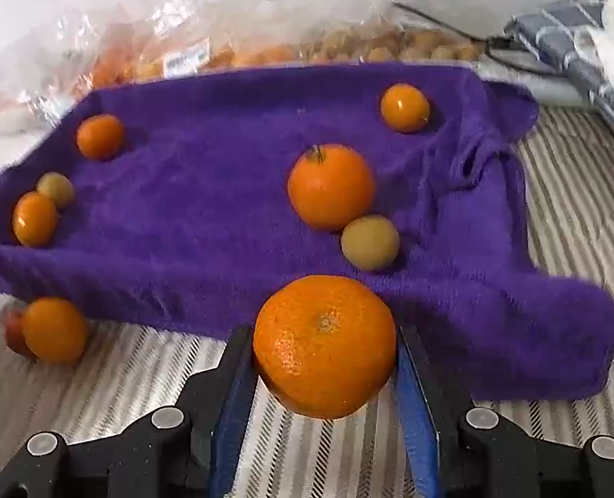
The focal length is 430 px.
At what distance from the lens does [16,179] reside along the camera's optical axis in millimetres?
266

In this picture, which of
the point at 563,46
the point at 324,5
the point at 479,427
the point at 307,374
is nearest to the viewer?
the point at 479,427

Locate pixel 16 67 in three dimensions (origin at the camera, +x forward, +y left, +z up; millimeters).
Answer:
(389, 352, 211)

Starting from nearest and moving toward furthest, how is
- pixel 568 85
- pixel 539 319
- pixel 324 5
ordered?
pixel 539 319
pixel 568 85
pixel 324 5

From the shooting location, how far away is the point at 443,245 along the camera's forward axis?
0.188 meters

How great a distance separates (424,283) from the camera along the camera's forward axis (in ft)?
0.463

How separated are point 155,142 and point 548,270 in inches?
11.27

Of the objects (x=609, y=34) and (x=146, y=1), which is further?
(x=146, y=1)

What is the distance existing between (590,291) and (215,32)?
0.386 meters

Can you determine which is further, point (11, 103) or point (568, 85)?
point (11, 103)

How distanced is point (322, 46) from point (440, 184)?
201 millimetres

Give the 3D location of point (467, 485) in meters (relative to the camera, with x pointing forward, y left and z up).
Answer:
(0.064, -0.028, -0.043)

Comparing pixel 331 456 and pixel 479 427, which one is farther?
pixel 331 456

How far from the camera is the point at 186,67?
373mm

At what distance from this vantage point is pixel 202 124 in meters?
0.318

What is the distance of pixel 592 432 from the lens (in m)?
0.122

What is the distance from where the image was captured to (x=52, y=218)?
0.243 m

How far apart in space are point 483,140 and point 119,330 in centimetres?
20.3

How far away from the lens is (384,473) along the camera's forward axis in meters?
0.132

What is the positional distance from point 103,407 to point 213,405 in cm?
11.4

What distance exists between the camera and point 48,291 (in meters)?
0.198

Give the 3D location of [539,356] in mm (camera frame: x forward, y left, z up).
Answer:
(133, -83, -40)

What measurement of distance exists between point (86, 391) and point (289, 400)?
0.123m
